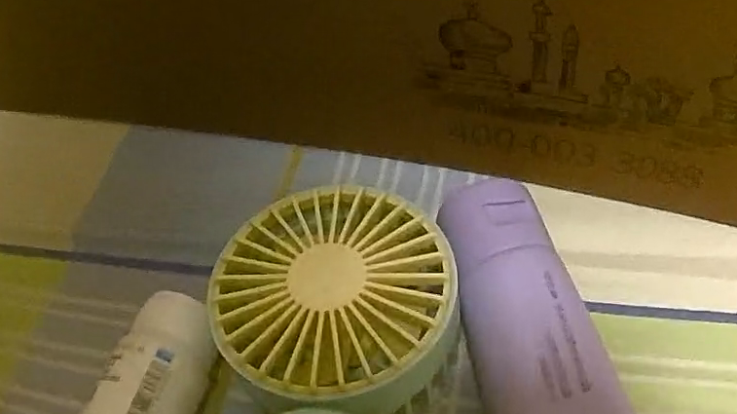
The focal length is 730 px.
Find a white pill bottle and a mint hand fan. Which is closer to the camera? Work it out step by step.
White pill bottle: pixel (149, 380), depth ~ 18.1 cm
Mint hand fan: pixel (331, 293), depth ~ 15.4 cm
Compare the depths: 15.4 < 18.1
Closer to the camera: mint hand fan
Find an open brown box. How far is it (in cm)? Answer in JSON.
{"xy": [394, 0], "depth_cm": 17.9}
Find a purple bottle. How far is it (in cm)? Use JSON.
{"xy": [549, 351], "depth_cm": 17.1}
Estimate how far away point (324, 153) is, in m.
0.244
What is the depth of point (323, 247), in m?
0.160
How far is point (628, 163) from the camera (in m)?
0.196
